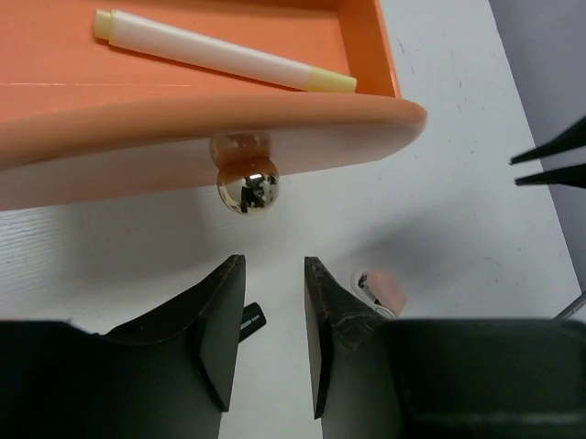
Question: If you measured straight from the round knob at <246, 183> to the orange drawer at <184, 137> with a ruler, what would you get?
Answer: They're about 0.035m apart.

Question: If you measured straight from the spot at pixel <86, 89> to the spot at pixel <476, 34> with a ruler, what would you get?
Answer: They're about 0.673m apart.

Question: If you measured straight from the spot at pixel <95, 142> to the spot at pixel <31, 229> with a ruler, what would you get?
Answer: They're about 0.238m apart.

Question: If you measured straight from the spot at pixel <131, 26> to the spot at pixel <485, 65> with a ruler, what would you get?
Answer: They're about 0.640m apart.

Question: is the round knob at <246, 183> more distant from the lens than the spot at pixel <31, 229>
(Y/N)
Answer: N

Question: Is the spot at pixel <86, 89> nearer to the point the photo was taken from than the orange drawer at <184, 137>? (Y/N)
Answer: N

